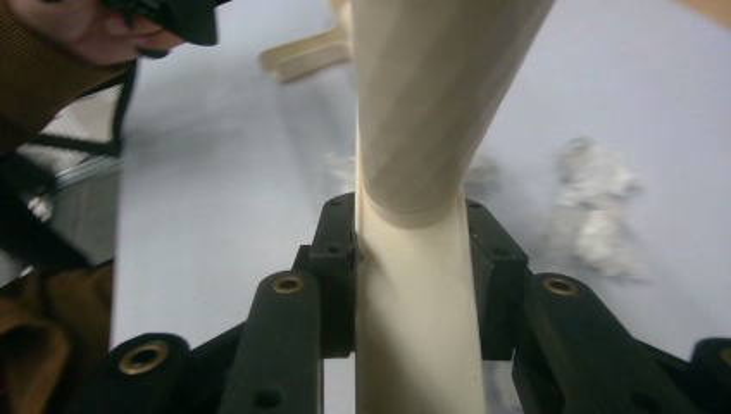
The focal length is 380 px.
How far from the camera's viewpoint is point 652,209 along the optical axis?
0.729 feet

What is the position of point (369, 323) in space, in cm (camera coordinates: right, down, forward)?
(0.1, 2.4, 7.8)

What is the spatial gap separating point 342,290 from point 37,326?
13.50 inches

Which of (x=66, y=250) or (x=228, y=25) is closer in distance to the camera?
(x=228, y=25)

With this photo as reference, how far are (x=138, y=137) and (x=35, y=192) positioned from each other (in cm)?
113.9

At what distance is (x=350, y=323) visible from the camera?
7.9 centimetres

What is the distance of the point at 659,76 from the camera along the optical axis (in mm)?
273

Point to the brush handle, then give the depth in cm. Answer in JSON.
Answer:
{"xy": [431, 104], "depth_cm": 5.2}

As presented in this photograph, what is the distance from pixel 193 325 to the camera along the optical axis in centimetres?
24.4

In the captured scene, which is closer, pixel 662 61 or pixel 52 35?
pixel 52 35

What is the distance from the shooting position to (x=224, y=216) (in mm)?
287

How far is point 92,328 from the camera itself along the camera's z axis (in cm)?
33.3

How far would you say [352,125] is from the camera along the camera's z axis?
1.023ft

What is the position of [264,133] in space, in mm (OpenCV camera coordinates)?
(-88, -64, 327)

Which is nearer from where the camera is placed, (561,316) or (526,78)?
(561,316)

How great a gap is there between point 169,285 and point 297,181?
0.384 feet

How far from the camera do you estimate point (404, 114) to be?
5.6 cm

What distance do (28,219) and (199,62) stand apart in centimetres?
27.9
